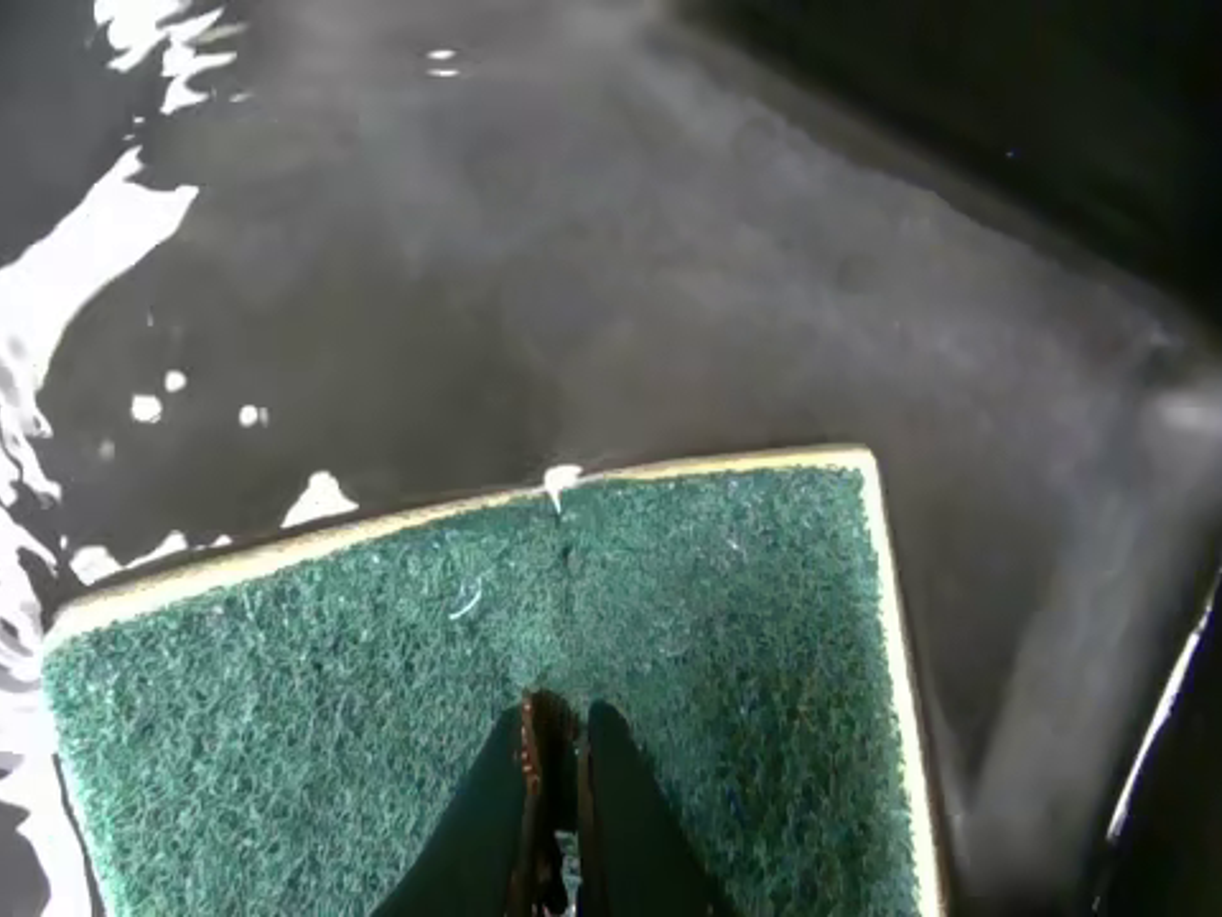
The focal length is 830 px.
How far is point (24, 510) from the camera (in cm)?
10.6
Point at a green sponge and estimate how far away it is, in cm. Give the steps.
Pixel: (288, 678)
Endpoints: (64, 762), (910, 678)
Size in pixels = √((910 − 64)² + (762 − 678)²) = 850 px
True size ≈ 11.2 cm
Depth = focal length × true size / size in pixels = 830 × 11.2 / 850 = 10.9 cm
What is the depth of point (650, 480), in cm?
10.9
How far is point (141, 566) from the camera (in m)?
0.107
